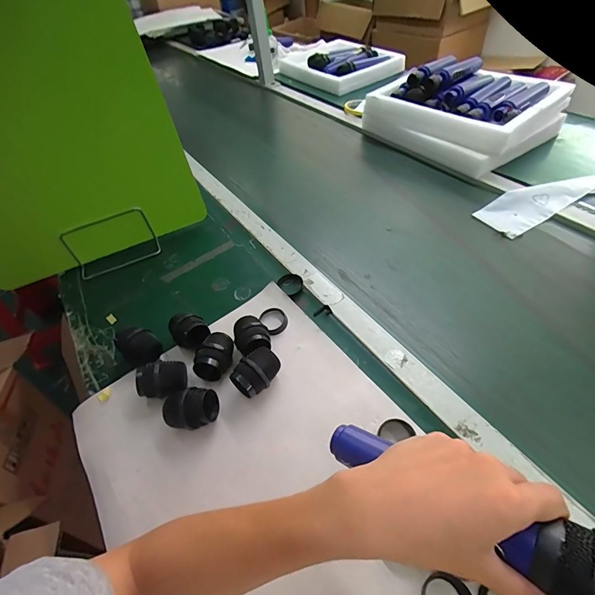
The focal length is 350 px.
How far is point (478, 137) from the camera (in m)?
0.751
